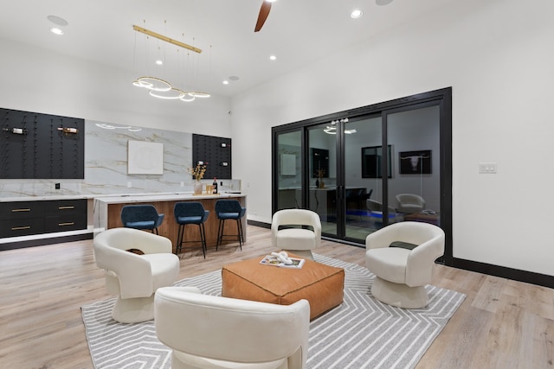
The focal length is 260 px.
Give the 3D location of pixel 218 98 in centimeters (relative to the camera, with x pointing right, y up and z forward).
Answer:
(-173, 253, 771)

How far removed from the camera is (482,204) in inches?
138

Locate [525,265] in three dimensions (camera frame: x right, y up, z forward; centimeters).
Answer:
(303, -99, 318)

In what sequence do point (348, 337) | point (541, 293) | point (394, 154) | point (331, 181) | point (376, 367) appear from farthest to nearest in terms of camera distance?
point (331, 181), point (394, 154), point (541, 293), point (348, 337), point (376, 367)

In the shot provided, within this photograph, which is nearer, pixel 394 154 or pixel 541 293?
pixel 541 293

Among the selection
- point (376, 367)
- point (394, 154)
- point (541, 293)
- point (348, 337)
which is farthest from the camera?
point (394, 154)

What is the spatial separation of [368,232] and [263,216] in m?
2.80

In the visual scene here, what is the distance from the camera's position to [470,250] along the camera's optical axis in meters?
3.61

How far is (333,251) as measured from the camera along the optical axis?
4.59 meters

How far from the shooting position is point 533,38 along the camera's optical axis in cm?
312

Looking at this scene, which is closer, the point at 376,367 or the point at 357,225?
the point at 376,367

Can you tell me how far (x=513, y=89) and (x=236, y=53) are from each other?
14.8 feet

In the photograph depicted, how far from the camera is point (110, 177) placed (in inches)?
229

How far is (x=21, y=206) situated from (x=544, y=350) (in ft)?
23.5

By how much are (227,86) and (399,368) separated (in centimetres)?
699

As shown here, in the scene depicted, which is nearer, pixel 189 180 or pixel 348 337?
pixel 348 337

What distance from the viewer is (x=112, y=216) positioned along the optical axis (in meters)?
3.90

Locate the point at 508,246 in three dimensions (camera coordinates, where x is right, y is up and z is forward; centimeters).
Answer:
(294, -79, 331)

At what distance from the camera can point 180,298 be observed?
1.03 m

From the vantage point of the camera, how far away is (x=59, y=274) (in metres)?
3.45

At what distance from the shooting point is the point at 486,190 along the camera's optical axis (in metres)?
3.47

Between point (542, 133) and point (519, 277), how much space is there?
1.76 meters

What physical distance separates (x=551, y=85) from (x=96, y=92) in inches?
300
